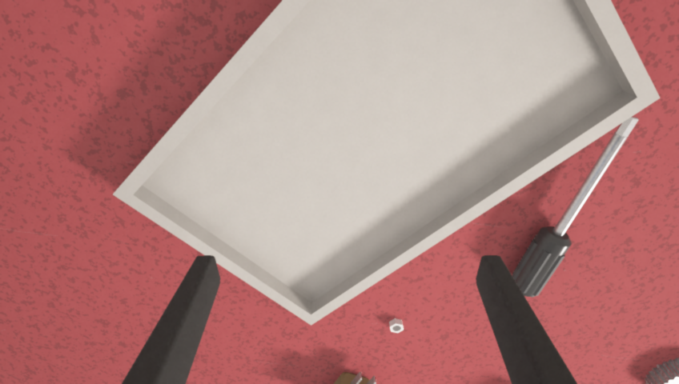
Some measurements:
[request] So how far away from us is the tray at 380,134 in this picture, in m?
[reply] About 0.203 metres.
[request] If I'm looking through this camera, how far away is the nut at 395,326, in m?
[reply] It's 0.291 metres away.
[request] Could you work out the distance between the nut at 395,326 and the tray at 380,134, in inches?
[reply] ~6.4 inches
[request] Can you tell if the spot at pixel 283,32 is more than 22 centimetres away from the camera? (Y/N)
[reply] N
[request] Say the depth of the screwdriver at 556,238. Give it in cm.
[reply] The depth is 22.6 centimetres.
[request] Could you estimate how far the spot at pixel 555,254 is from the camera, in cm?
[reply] Approximately 22.8 centimetres.
